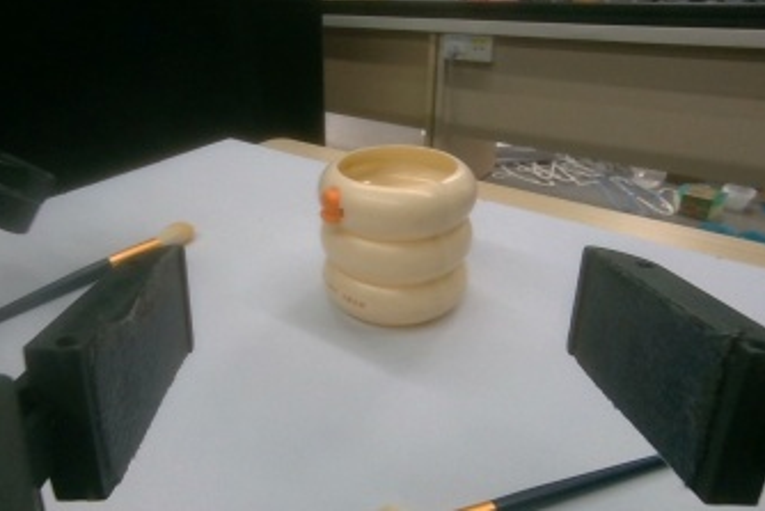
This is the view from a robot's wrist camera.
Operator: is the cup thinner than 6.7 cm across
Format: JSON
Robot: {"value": false}
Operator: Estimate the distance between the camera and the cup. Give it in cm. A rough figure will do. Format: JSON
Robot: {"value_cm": 30}
